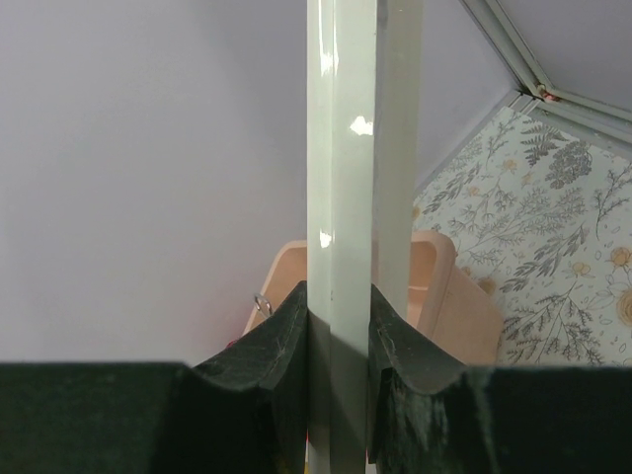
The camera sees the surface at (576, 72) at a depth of 21.3 inches.
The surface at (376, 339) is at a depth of 3.7 inches.
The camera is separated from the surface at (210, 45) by 21.3 inches.
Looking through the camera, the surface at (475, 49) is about 24.1 inches away.
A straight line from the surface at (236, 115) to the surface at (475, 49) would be 14.1 inches long.
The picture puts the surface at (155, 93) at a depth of 21.8 inches.
